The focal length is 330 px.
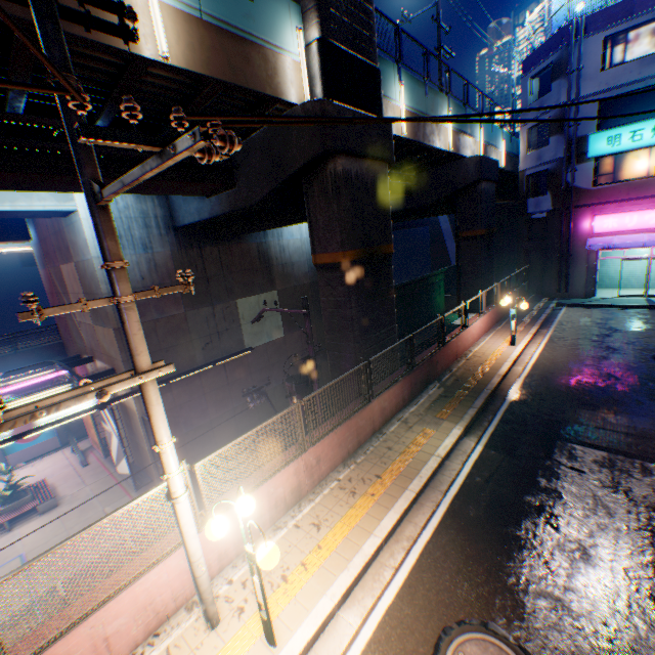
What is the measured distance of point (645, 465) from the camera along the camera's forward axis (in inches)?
288

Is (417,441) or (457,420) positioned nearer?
(417,441)

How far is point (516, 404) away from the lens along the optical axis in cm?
1035

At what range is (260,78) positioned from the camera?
8375mm

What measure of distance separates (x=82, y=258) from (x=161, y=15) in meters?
11.2

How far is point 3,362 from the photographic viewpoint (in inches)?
794

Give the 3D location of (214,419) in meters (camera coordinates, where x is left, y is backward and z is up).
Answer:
(6.20, -17.97, -5.03)

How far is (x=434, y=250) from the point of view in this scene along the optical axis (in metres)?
54.8

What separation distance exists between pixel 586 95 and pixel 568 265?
9615 mm

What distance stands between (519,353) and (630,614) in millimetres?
10464

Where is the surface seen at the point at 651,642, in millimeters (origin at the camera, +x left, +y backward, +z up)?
(-4300, -4348, -4178)

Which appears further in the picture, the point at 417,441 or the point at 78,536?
the point at 417,441

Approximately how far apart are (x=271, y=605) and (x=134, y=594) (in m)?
2.03

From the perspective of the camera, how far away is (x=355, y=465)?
8.17 metres

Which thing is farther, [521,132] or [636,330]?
[521,132]

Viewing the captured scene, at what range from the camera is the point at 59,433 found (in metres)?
22.5

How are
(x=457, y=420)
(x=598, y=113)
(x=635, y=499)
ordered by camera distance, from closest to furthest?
1. (x=635, y=499)
2. (x=457, y=420)
3. (x=598, y=113)

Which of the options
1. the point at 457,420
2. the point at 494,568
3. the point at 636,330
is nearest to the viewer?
the point at 494,568

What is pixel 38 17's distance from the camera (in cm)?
306

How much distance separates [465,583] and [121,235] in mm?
16205

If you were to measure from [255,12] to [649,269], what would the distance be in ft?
78.7

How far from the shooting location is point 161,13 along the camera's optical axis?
6.55 meters

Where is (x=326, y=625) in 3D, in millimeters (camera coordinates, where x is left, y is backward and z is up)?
(8, -4965, -4523)
